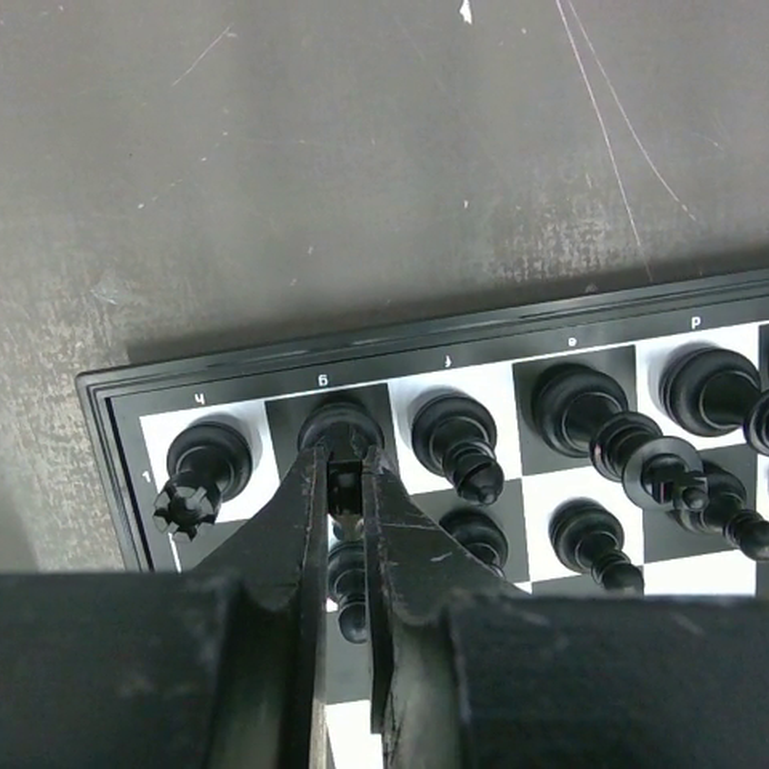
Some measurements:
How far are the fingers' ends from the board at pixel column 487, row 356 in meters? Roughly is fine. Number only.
0.06
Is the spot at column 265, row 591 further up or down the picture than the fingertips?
down
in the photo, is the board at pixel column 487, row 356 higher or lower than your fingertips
higher
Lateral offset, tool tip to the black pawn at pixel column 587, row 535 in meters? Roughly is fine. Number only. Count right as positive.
0.07
